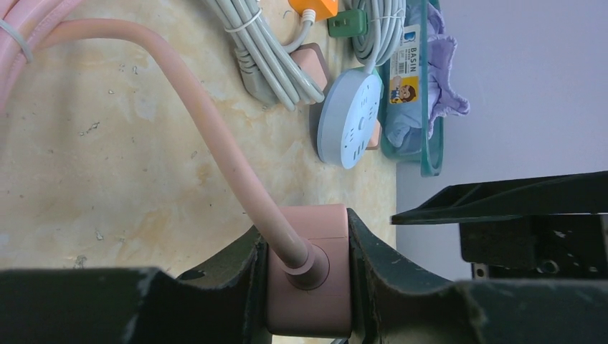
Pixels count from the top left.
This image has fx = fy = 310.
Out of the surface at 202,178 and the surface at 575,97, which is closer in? The surface at 202,178
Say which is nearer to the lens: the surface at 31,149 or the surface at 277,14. The surface at 31,149
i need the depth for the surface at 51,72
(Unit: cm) 13.3 centimeters
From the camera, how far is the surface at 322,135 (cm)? 30.8 centimeters
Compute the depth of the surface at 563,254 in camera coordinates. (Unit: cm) 19.7 centimeters
